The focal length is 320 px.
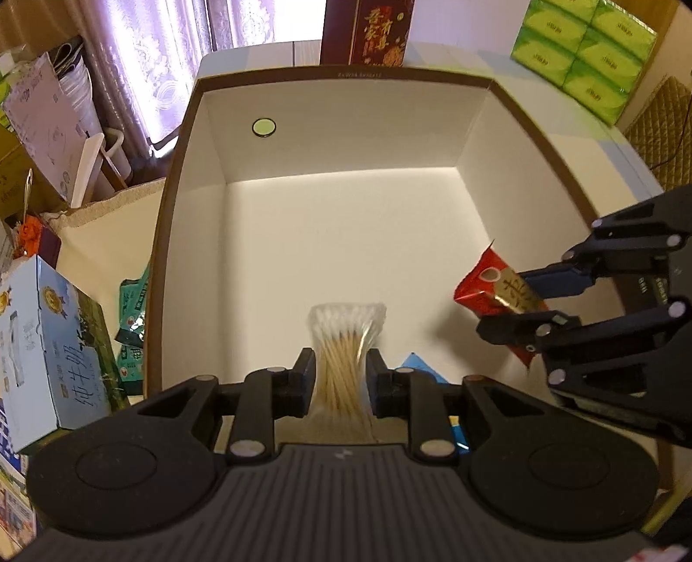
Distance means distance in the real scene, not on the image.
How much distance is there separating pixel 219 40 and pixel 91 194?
786 millimetres

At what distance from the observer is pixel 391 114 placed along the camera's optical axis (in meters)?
0.248

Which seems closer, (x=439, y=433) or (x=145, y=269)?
(x=439, y=433)

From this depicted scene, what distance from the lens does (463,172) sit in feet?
1.018

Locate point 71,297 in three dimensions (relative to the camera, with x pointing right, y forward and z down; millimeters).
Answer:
(-456, 396, 30)

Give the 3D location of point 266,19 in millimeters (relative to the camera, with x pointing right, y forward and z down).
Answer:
(-326, 982, -1074)

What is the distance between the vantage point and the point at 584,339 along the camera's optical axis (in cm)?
10.2

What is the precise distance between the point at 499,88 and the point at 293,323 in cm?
26.1

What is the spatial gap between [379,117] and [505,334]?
0.200 m

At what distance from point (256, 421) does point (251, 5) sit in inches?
56.45

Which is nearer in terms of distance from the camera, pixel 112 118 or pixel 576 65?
pixel 576 65

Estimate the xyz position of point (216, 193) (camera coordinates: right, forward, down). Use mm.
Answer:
(-105, 243, -71)

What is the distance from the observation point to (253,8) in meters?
0.907

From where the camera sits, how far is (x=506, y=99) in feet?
0.709

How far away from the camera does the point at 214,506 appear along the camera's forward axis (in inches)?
1.68

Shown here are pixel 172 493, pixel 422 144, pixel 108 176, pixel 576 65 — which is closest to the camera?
pixel 172 493

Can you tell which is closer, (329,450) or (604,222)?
(329,450)

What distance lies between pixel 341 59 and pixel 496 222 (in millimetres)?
293

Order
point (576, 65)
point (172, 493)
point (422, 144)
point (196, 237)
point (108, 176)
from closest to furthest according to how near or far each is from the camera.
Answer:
point (172, 493)
point (196, 237)
point (422, 144)
point (576, 65)
point (108, 176)

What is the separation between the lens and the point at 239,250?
260 mm

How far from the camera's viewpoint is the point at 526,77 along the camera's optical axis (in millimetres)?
483

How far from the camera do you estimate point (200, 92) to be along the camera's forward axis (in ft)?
0.621

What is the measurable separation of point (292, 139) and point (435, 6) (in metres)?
1.191
